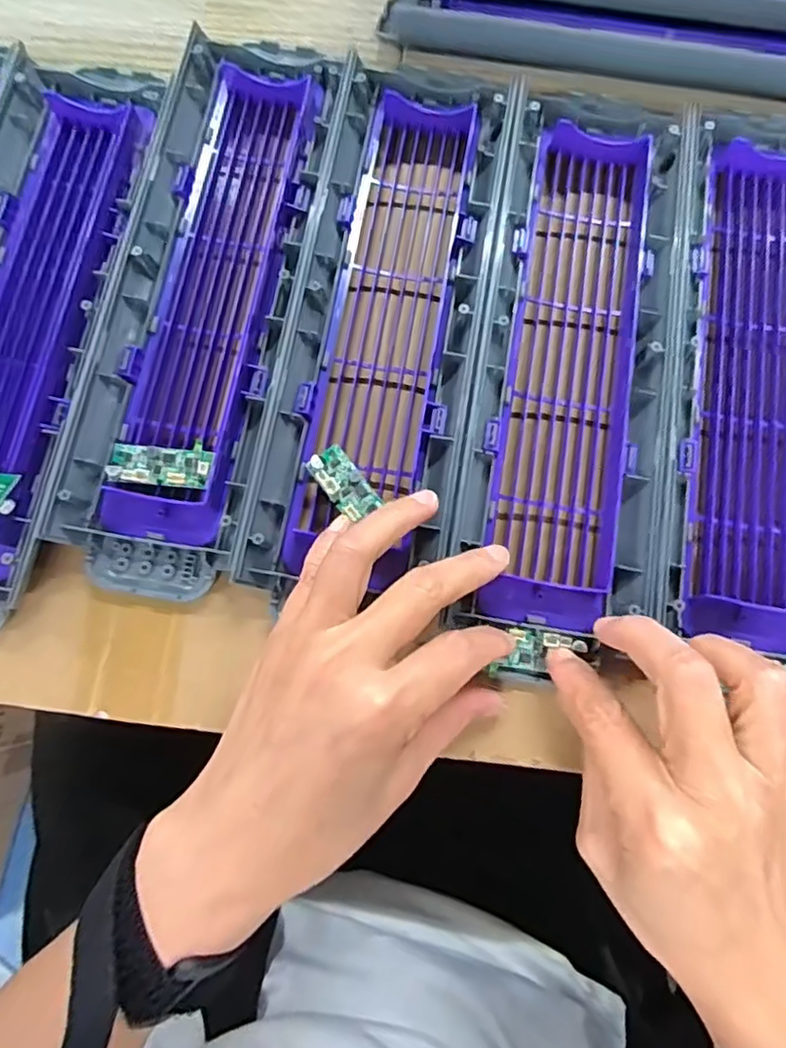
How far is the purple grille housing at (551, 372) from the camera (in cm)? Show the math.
Endpoints: (606, 103), (547, 633)
Physical size ≈ 24.8 cm
Size in pixels = √((606 - 547)² + (633 - 103)²) = 533 px
Focal length ≈ 640 px
Distance = focal length × physical size / size in pixels = 640 × 24.8 / 533 = 29.8 cm
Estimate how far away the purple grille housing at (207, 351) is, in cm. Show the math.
Endpoints: (250, 46), (120, 590)
Physical size ≈ 27.1 cm
Size in pixels = √((250 - 120)² + (590 - 46)²) = 559 px
Distance = focal length × physical size / size in pixels = 640 × 27.1 / 559 = 31.0 cm
